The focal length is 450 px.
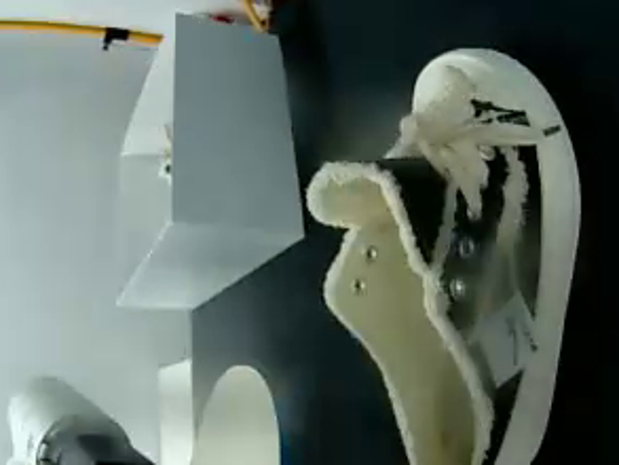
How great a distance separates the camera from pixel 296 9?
52.3 centimetres

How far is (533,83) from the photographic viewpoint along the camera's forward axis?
0.726 feet

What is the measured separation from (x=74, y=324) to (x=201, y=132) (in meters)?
1.252

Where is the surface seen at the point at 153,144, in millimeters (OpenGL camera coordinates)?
(-267, 163, -746)

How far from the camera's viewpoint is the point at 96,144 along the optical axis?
1628mm

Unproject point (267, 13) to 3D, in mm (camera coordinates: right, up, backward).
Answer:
(-168, 1156, -2139)

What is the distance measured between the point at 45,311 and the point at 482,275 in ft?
5.046

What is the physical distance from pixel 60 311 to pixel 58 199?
43.2 cm

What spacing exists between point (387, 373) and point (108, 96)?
6.064 feet

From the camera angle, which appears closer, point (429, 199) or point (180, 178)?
point (429, 199)

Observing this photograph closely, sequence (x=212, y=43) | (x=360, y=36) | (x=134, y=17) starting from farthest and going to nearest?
(x=134, y=17) → (x=212, y=43) → (x=360, y=36)

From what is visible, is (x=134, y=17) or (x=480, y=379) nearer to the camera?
(x=480, y=379)

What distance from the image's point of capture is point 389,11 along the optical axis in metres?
0.371

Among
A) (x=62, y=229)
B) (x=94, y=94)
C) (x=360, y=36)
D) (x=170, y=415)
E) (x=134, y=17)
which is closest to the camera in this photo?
(x=360, y=36)

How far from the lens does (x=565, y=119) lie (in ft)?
0.744

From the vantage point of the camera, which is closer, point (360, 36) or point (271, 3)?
point (360, 36)

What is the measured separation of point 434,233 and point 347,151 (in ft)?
0.808

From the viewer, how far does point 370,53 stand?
0.394m

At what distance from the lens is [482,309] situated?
188mm

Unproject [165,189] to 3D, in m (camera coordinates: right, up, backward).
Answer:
(-0.255, 0.084, -0.779)

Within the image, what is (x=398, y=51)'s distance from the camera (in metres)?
0.361

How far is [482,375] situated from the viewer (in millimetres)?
185

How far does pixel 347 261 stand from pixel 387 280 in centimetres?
2.5
